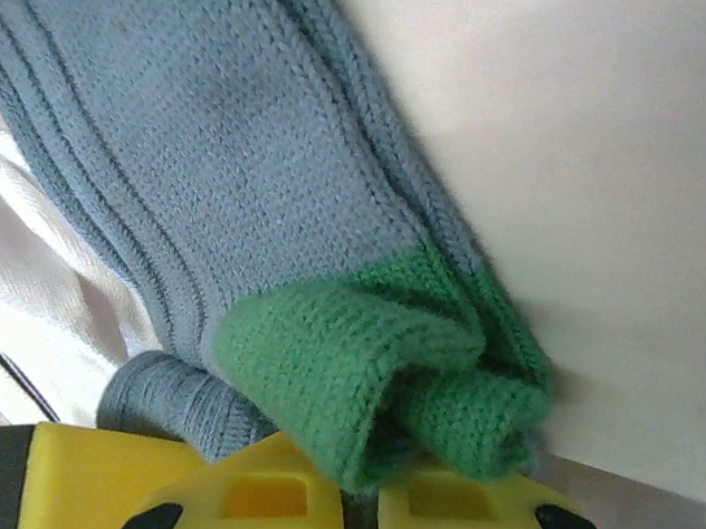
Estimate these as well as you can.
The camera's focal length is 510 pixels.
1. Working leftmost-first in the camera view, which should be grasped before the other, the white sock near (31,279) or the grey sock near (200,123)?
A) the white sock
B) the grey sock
A
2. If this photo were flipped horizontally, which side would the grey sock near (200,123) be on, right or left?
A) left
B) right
B
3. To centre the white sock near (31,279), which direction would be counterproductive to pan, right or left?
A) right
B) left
A
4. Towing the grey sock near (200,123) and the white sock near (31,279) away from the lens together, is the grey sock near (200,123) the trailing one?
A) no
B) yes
B
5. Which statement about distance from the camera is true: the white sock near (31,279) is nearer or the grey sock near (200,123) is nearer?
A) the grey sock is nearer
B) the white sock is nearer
A
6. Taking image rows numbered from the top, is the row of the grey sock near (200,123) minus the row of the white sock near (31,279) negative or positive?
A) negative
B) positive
A
